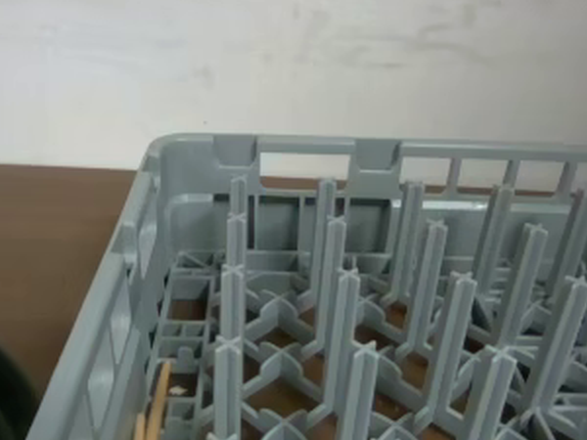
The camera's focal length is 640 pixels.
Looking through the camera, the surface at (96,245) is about 48.9 cm away.
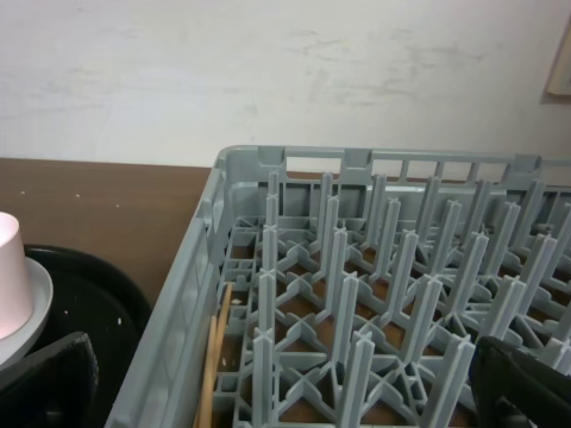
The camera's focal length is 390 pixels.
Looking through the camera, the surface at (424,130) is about 58.7 cm away.
